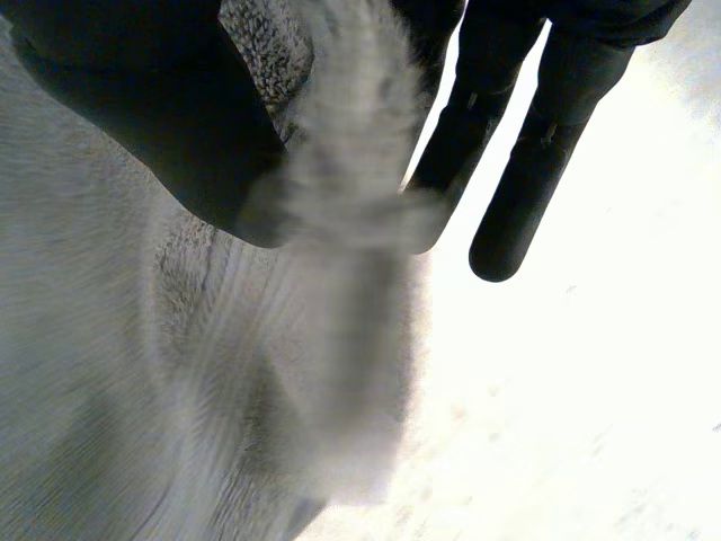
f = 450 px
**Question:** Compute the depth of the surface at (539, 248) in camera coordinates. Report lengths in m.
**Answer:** 0.334

